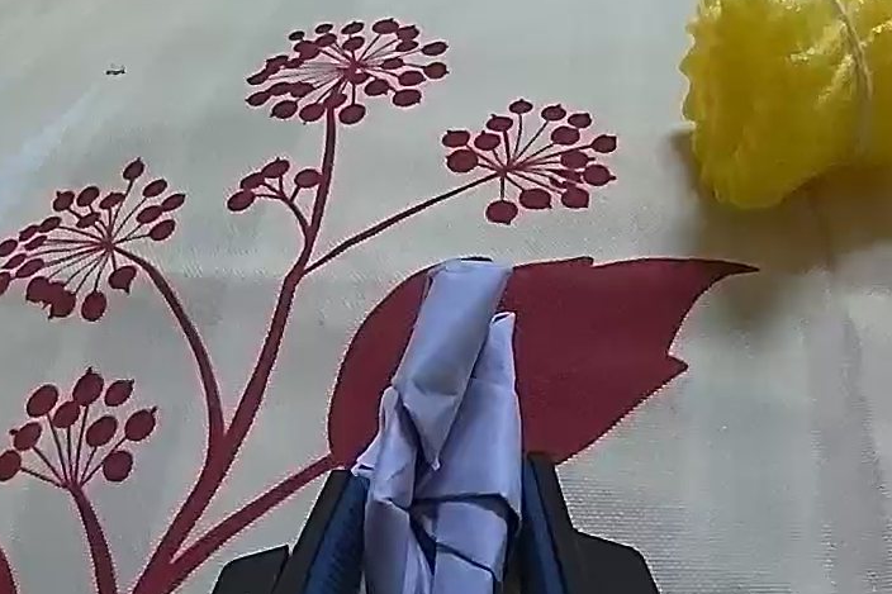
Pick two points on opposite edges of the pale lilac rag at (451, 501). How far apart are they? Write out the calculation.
Real size ~ 2.1 cm
Edge pixels: (368, 499), (519, 504)
Apparent size = sqrt((519 - 368)**2 + (504 - 499)**2) = 151 px
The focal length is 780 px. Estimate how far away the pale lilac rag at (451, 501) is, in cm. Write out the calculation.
Depth = focal length * real size / apparent size = 780 * 2.1 / 151 = 10.8 cm
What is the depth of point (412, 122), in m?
0.189
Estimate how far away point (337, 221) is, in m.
0.169
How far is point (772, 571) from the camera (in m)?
0.108
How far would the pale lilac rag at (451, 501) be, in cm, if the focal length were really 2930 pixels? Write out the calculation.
Depth = focal length * real size / apparent size = 2930 * 2.1 / 151 = 40.7 cm
